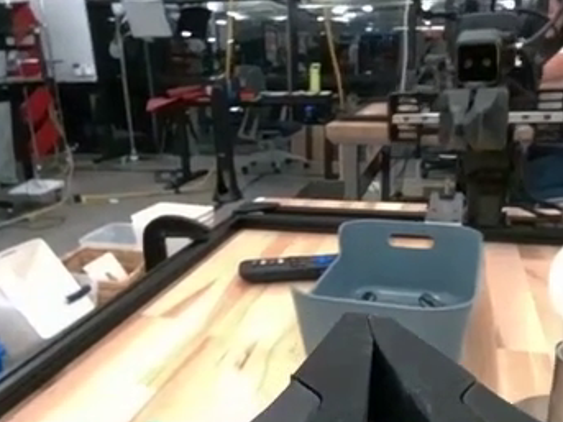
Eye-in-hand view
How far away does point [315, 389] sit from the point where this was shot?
approximately 2.7 in
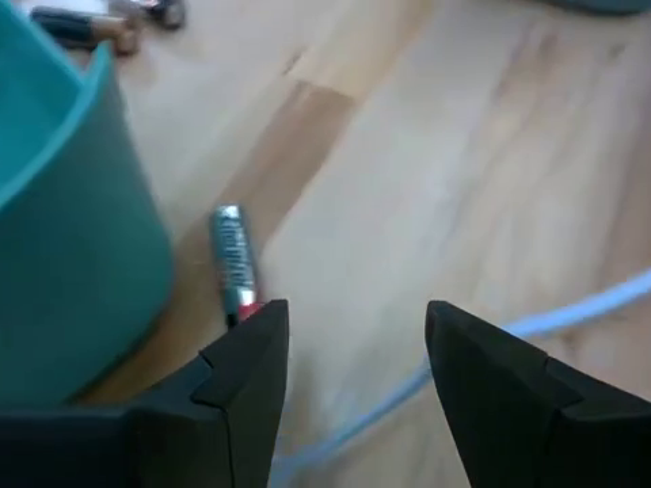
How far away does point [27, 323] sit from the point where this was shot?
approximately 3.2 in
